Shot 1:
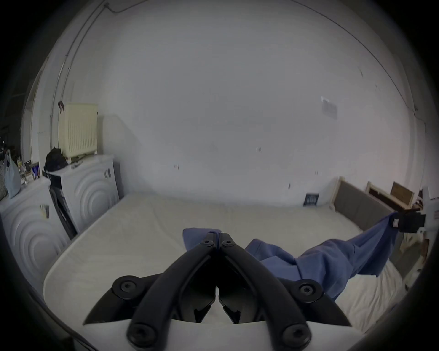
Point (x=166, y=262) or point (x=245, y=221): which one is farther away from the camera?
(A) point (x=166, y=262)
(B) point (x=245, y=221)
(B)
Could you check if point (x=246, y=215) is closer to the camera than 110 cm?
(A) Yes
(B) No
(A)
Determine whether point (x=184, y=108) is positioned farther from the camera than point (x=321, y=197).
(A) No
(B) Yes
(A)
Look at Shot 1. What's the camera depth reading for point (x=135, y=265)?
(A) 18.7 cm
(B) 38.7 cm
(B)
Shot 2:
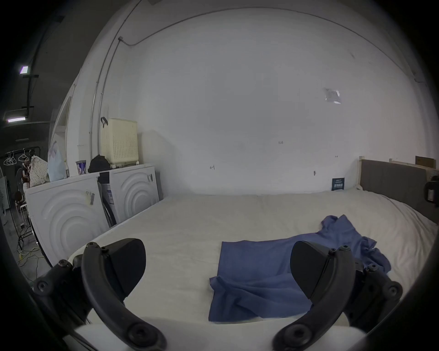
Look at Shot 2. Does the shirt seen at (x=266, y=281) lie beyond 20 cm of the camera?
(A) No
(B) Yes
(B)
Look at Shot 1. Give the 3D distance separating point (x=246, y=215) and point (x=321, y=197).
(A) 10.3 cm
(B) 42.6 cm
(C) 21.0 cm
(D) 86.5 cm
(D)
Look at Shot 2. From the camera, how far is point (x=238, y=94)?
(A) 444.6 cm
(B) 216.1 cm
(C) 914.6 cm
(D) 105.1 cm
(D)
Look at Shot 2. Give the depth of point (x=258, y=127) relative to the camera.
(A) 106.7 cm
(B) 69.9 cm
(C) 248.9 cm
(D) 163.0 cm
(A)
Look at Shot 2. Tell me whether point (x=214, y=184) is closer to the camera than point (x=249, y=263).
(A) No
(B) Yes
(A)
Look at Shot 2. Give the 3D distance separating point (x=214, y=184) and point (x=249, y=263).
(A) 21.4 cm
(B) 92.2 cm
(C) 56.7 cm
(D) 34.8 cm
(B)
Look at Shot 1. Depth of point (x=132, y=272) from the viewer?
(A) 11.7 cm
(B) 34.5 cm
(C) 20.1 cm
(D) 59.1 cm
(B)
